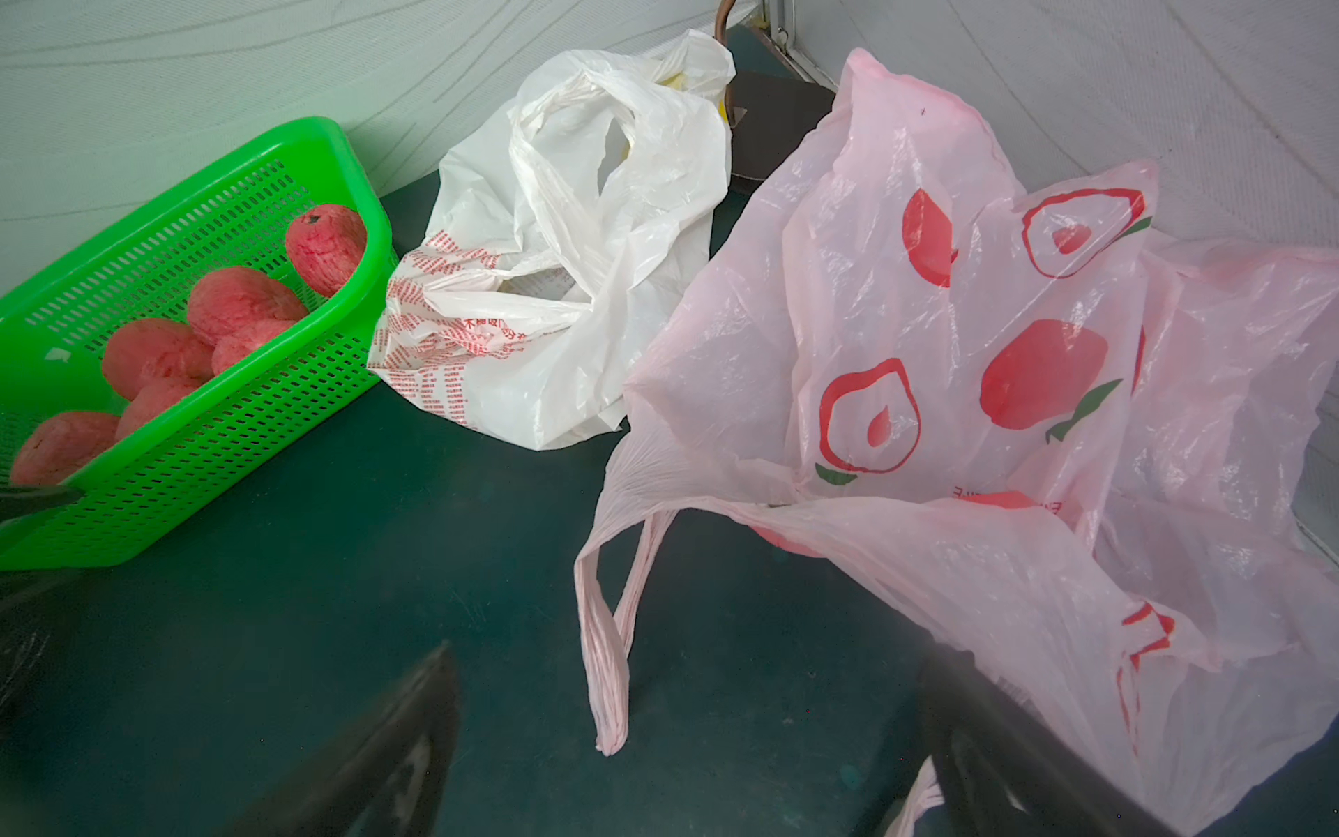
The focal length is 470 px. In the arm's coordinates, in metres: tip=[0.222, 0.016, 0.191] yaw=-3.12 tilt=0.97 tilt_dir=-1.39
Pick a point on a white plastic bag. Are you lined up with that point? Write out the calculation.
White plastic bag: at (537, 291)
Spot straight below the gripper: (745, 683)
Offset right in the picture ≈ -0.123 m
Offset up in the picture ≈ 0.223 m
Picture right, in the arm's axes = (cos(yaw), sin(yaw)) = (cos(-3.12), sin(-3.12)) = (-1.000, -0.022)
Picture up, in the arm's axes = (-sin(yaw), cos(yaw)) = (0.022, -1.000)
Move = offset right · picture right + offset up · picture up = -0.123 · (-1.000, -0.022) + 0.223 · (0.022, -1.000) = (0.128, -0.220) m
Goal = tip + move = (0.222, 0.016) + (0.128, -0.220) = (0.350, -0.204) m
Length of the move = √(0.128² + (-0.220)²) = 0.255 m
Lined up (within 0.02 m)? 0.255 ≥ 0.02, so no
